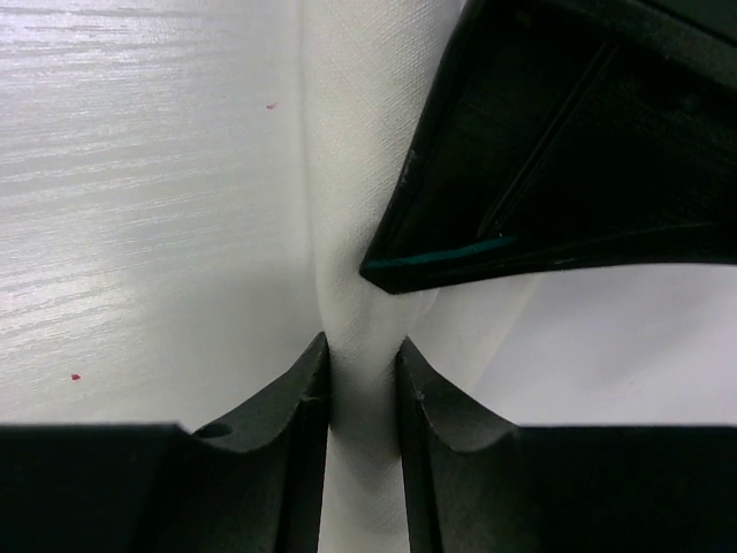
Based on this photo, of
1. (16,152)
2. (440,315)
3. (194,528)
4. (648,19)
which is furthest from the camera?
(440,315)

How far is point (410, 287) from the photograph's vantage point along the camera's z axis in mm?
124

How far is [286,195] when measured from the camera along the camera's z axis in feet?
0.464

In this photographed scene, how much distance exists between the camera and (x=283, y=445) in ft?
0.217

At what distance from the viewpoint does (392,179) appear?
0.136m

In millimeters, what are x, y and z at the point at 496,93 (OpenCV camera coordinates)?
(26, -37, 90)

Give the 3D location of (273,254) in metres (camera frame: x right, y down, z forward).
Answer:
(-0.030, -0.007, 0.143)

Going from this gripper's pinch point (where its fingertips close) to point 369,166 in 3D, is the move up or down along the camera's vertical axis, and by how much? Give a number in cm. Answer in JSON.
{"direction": "up", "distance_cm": 5.4}

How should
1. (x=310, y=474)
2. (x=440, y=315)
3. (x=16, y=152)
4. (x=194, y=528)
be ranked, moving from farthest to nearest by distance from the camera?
(x=440, y=315) → (x=16, y=152) → (x=310, y=474) → (x=194, y=528)

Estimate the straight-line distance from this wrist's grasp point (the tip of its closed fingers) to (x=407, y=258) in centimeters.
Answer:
4.1

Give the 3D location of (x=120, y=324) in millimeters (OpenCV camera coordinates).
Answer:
(-72, 14, 131)

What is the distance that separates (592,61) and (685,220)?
1.41 inches

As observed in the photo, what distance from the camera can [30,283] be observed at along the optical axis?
0.395 feet

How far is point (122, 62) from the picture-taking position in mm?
118

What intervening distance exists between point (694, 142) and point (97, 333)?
15.1 centimetres

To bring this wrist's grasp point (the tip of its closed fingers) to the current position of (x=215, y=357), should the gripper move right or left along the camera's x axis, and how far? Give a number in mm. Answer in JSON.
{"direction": "left", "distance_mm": 46}

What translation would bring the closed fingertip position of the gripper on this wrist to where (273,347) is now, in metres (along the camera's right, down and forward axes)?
(-0.029, 0.002, 0.001)

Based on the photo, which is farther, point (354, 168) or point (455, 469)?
point (354, 168)

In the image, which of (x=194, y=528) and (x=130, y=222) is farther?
(x=130, y=222)

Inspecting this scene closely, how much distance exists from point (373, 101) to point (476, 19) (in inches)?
2.08

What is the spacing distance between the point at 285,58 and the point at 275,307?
0.076m

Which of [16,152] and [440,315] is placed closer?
[16,152]

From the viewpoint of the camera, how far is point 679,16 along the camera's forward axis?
6.6 centimetres

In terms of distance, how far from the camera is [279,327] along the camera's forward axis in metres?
0.149

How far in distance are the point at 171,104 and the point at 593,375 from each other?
207 mm

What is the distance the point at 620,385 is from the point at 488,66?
19.3 centimetres

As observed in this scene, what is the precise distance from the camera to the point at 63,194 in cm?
11.9
